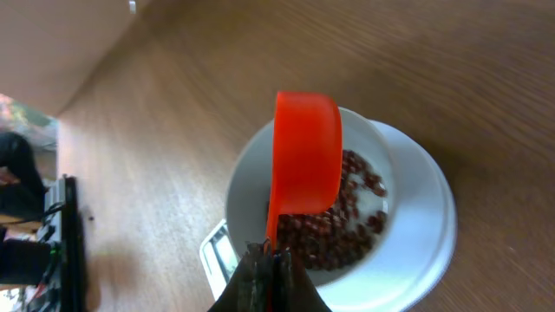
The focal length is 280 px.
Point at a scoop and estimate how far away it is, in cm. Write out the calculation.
Location: (307, 154)
Edge pixels: (272, 169), (339, 173)
Size in pixels = √((339 − 272)² + (173 − 169)²) = 67 px
Real size ≈ 2.6 cm
Distance = focal length × real size / size in pixels = 280 × 2.6 / 67 = 10.9 cm
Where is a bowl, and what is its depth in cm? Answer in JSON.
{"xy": [247, 199], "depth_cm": 21.7}
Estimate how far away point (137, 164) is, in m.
0.470
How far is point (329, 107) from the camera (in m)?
0.112
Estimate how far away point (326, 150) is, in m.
0.104
